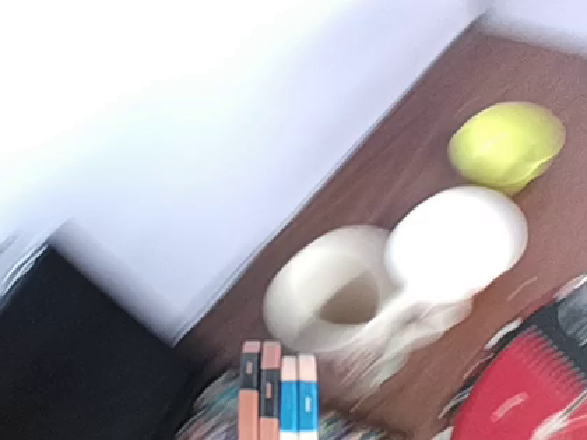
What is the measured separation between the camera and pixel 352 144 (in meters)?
0.660

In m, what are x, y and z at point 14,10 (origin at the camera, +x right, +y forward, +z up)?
(-0.205, 0.283, 0.158)

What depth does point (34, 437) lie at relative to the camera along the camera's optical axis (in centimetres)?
32.4

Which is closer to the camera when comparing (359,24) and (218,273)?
(218,273)

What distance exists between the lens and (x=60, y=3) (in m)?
0.309

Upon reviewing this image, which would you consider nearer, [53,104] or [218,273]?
[53,104]

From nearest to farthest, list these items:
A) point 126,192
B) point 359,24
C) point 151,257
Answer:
point 126,192, point 151,257, point 359,24

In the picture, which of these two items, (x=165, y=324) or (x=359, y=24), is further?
(x=359, y=24)

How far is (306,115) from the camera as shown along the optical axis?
56.9 cm

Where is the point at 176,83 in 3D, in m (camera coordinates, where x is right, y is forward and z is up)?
(-0.108, 0.419, 0.129)

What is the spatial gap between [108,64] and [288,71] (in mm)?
224

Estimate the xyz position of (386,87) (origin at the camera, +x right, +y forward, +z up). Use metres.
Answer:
(0.140, 0.679, 0.199)

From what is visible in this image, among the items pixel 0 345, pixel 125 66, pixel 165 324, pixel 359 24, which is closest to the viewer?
pixel 0 345

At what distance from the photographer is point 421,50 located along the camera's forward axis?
721 mm

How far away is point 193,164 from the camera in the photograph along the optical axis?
466 millimetres

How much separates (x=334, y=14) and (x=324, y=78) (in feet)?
0.272

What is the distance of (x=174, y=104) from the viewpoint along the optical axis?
0.424 metres

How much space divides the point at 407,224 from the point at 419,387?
16.6 centimetres

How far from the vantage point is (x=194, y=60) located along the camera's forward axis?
1.390 feet

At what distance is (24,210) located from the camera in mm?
346

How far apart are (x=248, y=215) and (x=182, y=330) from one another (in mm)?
155

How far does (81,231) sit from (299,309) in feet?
0.677

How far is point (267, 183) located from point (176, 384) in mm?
254
